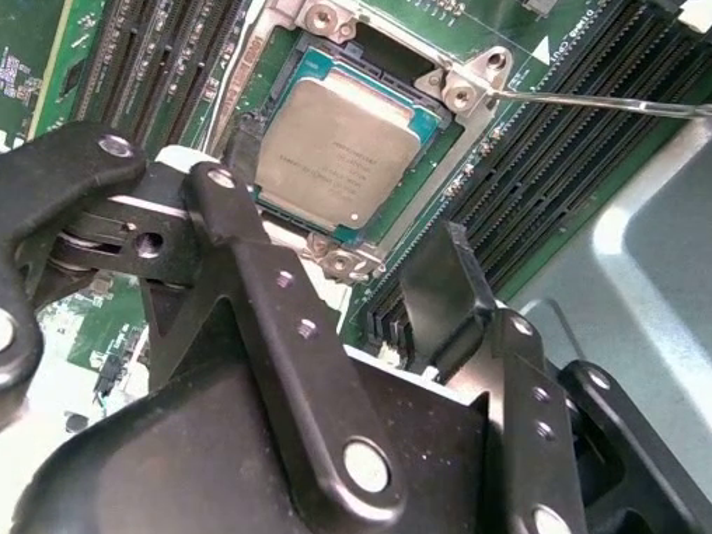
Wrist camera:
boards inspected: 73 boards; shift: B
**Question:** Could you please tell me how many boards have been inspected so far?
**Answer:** 73 boards

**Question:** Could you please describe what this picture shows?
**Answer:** A black mechanical gripper is held over a green circuit board, where a processor with a metal lid sits in a socket between rows of dark memory slots.

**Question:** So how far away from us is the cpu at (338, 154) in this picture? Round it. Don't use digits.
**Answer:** seven inches

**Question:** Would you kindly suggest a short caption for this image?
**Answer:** Gripper above a computer motherboard

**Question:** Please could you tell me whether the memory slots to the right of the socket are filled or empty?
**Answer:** They look empty.

